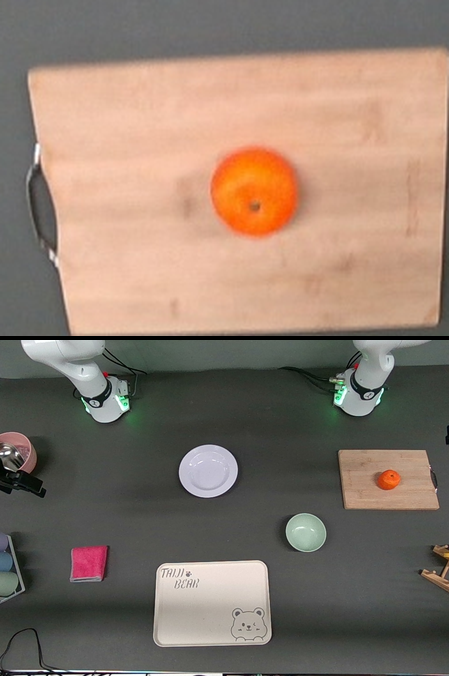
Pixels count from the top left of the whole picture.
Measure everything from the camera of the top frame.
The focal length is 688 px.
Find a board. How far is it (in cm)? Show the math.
Position in the image: (140, 250)
Edges: (54, 201), (444, 187)
Size in the image = √((444 - 54)² + (201 - 187)²) = 390 px
Actual size ≈ 32.4 cm
Depth = focal length × actual size / size in the image = 688 × 32.4 / 390 = 57.2 cm
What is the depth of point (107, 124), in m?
0.55
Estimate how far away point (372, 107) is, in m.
0.54
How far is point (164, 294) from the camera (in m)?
0.60
